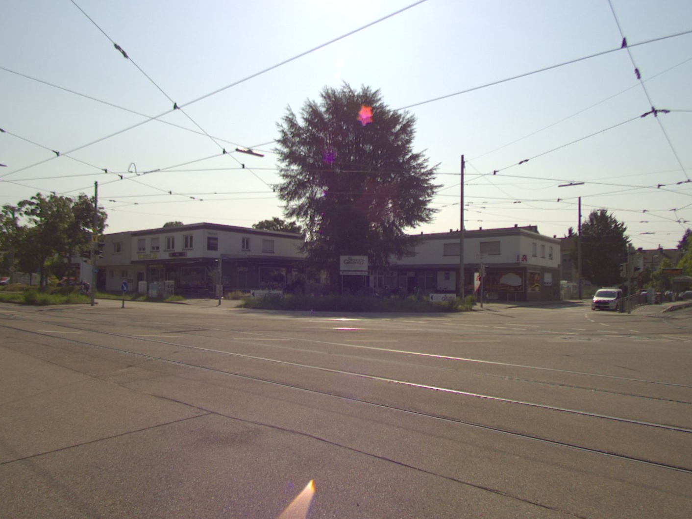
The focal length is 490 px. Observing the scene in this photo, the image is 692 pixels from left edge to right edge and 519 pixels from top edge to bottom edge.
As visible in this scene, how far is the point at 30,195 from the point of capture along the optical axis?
5416 centimetres

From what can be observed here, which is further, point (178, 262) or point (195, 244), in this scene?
point (178, 262)

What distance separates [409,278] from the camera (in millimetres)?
62623

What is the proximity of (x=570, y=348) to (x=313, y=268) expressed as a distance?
1624 inches

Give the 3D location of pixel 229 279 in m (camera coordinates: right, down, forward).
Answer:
(-11.61, 1.91, 47.83)

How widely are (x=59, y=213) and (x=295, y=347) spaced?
1928 inches

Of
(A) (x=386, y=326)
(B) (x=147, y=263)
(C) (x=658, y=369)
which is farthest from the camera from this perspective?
(B) (x=147, y=263)

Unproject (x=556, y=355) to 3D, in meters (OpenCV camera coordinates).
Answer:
(4.44, 1.97, 10.67)

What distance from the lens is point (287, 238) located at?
54915mm

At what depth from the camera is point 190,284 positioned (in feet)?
165

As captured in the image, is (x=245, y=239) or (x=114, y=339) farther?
(x=245, y=239)

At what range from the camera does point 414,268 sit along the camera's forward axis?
58.7 m

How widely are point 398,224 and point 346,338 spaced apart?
3134 cm

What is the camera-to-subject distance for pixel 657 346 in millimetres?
12425

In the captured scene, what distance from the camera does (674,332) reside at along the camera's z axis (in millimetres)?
17598

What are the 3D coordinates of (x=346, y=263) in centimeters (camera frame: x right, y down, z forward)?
(-1, 32, 4178)

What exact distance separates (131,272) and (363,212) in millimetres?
32626

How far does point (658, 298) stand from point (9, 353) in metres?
51.8

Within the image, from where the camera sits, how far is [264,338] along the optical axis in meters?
12.4

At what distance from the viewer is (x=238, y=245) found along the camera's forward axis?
4929 cm

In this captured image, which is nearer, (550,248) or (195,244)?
(195,244)

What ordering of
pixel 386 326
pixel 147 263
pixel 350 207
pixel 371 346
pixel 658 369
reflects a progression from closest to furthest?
1. pixel 658 369
2. pixel 371 346
3. pixel 386 326
4. pixel 350 207
5. pixel 147 263

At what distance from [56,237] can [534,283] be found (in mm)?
50091
